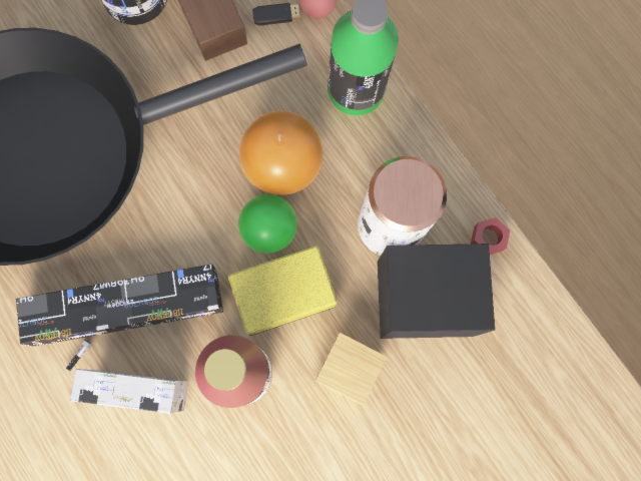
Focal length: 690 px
Compute the depth of the sponge at pixel (282,291) in camera coordinates. Answer: 25.3 inches.
Estimate the real-world distance between the surface at (173,314) and the cube at pixel (351,369). Answer: 6.7 inches.
Camera distance of the ball at pixel (267,223)? Answer: 25.0 inches.
how far away is the box at pixel (118,306) from the camera in this shot Answer: 25.0 inches.
Verify: the surface at (58,77) has smaller depth from the camera than the cube at pixel (351,369). Yes or no? Answer: No.
